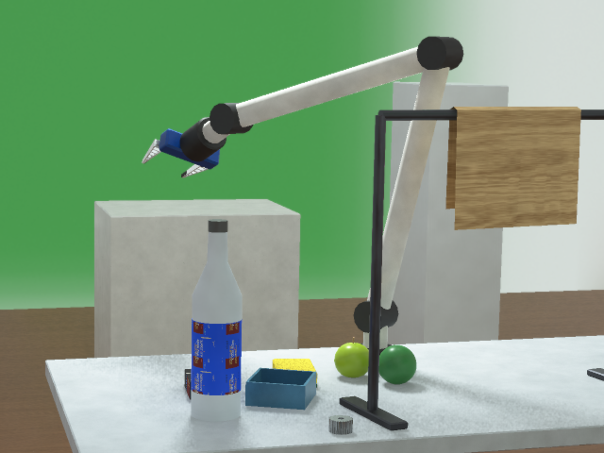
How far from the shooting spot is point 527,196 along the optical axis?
6.737ft

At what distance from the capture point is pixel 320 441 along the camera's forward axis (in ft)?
6.09

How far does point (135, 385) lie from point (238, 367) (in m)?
0.27

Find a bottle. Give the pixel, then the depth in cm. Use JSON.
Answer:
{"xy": [216, 334], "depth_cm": 192.7}

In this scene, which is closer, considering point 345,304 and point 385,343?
point 385,343

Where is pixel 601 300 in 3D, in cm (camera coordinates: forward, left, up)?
(694.0, -161.3, -39.9)

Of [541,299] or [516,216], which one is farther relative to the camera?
[541,299]

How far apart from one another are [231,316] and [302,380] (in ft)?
0.78

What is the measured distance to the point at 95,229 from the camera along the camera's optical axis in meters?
5.07

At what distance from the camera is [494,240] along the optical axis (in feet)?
15.04

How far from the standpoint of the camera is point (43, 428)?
4.37m

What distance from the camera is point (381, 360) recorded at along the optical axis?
2169 mm

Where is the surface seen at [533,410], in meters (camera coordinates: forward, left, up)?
(2.044, -0.367, -0.291)

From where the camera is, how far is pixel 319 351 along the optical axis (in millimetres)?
2420

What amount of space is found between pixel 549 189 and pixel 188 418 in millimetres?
680

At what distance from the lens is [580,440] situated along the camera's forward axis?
195.8cm

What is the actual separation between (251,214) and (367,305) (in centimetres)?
251.2

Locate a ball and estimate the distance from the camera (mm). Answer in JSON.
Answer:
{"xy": [397, 364], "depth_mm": 2153}
